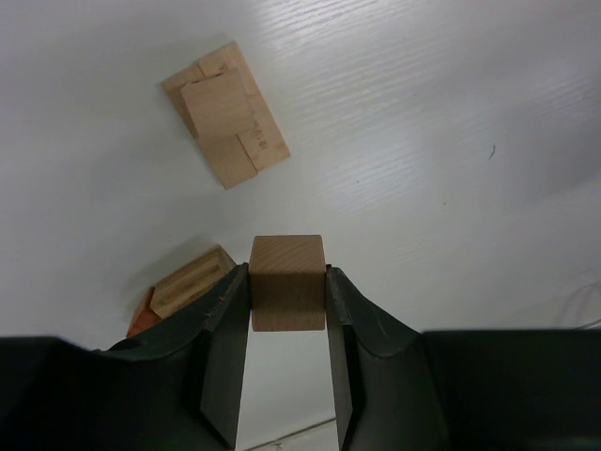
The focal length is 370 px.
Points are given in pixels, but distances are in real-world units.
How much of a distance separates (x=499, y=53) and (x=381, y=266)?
0.579 feet

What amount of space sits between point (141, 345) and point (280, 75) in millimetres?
199

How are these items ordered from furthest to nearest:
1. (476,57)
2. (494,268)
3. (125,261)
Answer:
(494,268) → (125,261) → (476,57)

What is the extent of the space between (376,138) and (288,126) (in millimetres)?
62

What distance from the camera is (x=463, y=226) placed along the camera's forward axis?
0.305 metres

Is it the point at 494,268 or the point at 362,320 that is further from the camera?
the point at 494,268

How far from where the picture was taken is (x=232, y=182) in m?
0.243

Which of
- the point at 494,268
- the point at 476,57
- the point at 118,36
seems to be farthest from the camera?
the point at 494,268

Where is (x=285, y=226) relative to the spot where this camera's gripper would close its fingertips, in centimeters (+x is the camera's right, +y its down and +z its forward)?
(-0.7, -1.8, 13.0)

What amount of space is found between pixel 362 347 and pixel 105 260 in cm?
25.7

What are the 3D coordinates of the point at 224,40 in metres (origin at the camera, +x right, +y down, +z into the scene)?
(-0.047, -0.109, 0.215)

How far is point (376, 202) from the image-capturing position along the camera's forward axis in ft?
0.924

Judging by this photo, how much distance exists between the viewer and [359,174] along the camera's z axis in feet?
0.881

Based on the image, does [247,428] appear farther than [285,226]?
Yes

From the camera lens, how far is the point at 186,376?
0.216 ft

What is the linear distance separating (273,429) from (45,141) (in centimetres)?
34.1

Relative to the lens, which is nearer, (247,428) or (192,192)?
(192,192)

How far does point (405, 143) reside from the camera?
0.863 ft

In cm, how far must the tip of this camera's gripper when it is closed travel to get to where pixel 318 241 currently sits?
1.8

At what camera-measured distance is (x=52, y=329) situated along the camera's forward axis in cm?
28.9

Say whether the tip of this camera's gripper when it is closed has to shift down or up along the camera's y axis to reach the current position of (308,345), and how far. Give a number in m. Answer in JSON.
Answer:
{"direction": "down", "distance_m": 0.092}

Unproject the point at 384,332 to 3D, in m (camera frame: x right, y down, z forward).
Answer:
(0.017, 0.022, 0.077)

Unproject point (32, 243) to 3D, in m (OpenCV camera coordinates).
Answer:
(-0.190, 0.012, 0.254)

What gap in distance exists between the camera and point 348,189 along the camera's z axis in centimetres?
27.3

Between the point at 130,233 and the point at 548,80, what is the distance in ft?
1.038

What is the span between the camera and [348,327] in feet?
0.268

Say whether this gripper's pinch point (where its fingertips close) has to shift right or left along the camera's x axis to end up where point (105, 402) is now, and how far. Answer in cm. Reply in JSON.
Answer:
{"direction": "left", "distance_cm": 1.8}
